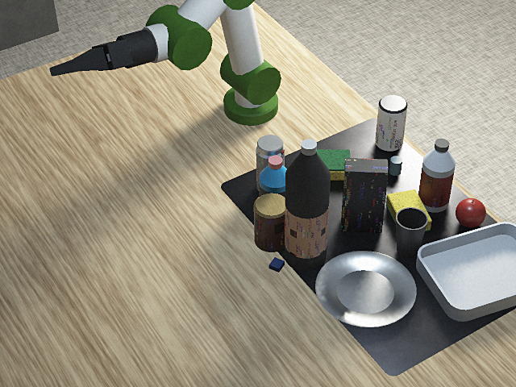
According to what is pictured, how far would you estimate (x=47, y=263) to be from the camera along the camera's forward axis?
6.796ft

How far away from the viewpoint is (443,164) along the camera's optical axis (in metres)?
2.082

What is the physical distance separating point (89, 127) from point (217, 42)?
1.520 feet

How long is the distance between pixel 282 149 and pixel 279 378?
1.726 ft

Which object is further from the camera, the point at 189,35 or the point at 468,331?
the point at 189,35

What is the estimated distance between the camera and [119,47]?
2009 mm

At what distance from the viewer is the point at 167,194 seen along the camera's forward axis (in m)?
2.218

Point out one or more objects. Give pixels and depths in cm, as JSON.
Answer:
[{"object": "bottle", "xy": [306, 210], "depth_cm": 192.3}, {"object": "can", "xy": [391, 122], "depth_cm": 225.1}]

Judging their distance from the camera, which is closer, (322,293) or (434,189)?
(322,293)

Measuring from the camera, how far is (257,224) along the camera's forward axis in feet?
6.704

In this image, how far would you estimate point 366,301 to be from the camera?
1.980 m

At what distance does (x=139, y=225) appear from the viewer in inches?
84.62

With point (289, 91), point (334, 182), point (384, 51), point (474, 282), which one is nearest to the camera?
point (474, 282)

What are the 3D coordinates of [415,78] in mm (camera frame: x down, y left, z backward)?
(-419, -575, -3599)

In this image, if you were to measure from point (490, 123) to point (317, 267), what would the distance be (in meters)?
1.572

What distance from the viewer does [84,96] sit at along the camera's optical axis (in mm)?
2481

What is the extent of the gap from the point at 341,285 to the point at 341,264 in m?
0.051

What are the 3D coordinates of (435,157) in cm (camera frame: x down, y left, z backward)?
(-7.6, -37.5, -208.3)
